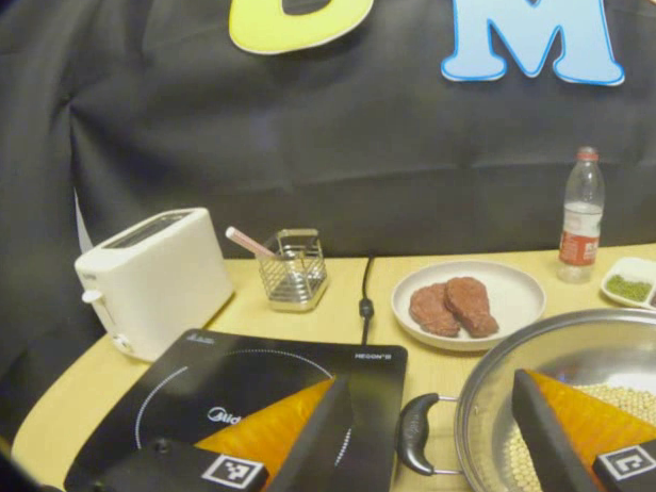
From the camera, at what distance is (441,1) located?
0.441 m

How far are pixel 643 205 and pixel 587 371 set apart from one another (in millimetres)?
474

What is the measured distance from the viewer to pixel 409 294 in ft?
1.600

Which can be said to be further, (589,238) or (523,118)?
(523,118)

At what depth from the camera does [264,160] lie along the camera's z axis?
25.09 inches

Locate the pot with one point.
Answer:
(619, 399)

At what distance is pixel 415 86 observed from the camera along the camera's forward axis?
517 mm

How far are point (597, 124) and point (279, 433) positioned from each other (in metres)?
0.680

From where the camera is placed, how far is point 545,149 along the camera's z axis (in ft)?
1.601

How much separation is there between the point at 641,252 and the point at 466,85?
495 millimetres

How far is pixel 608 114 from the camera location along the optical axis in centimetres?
41.7

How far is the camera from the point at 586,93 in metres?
0.419

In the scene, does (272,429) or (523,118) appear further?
(523,118)

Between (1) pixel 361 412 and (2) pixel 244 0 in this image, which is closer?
(1) pixel 361 412

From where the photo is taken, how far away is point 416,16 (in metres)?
0.465

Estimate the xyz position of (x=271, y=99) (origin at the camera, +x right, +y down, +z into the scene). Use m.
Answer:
(-0.124, -0.307, 0.588)

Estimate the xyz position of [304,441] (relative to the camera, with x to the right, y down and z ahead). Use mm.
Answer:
(-13, 75, 99)

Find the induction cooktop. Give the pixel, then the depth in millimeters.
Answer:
(238, 379), 307 millimeters

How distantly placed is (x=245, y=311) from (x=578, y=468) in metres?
0.541
